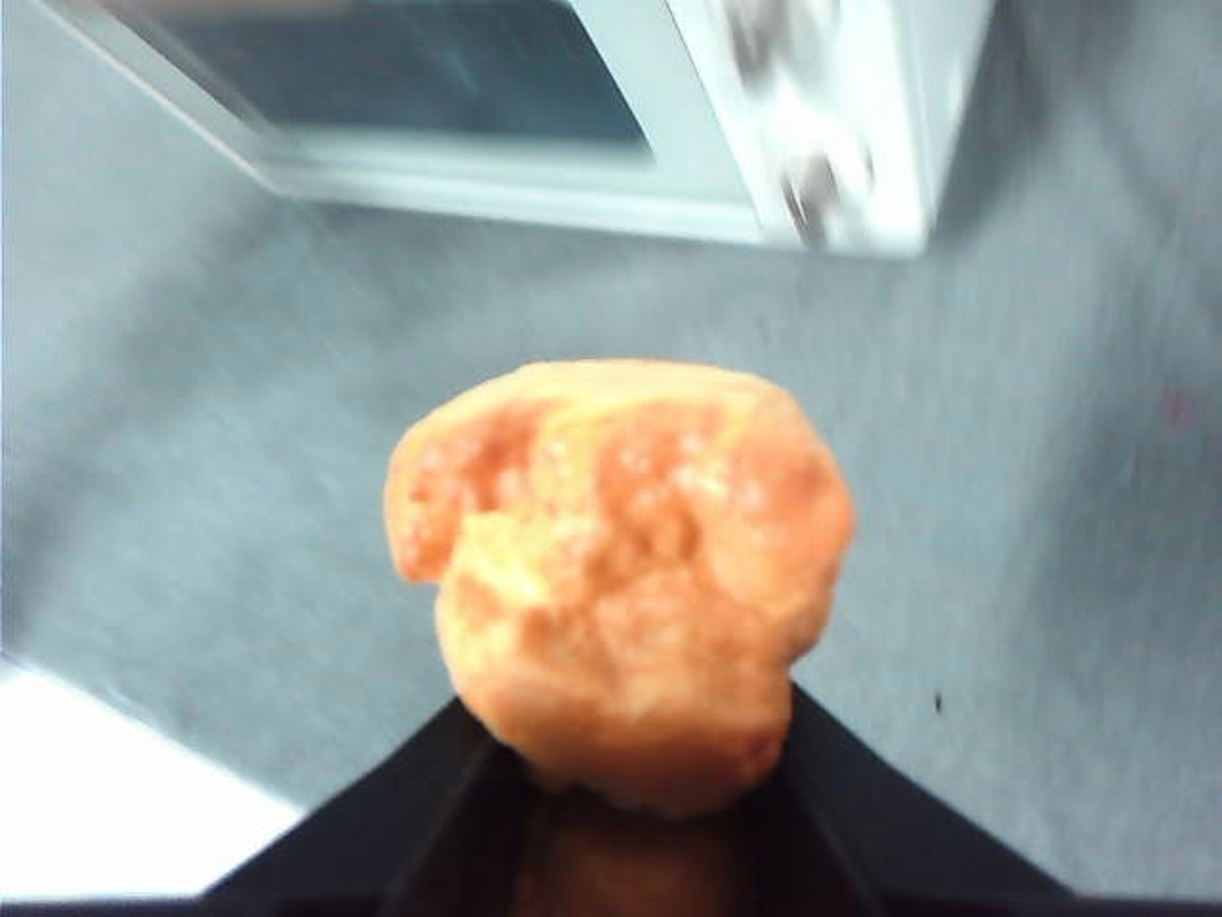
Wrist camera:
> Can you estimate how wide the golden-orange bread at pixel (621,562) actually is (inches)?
approx. 1.8 in
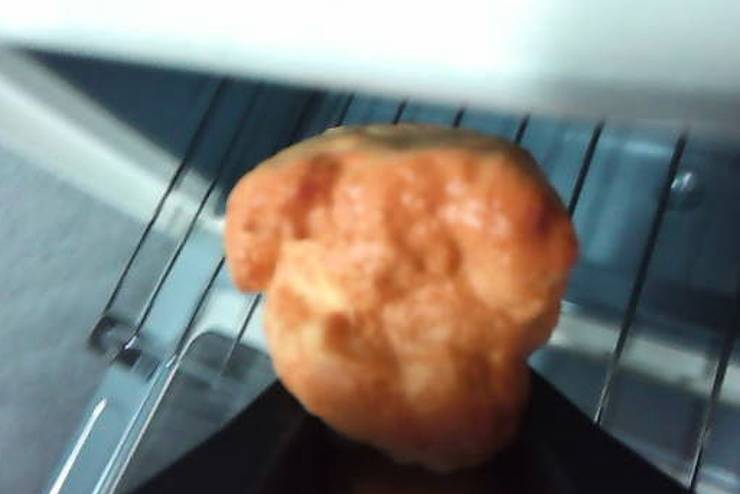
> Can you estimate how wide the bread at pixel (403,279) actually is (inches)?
approx. 1.8 in
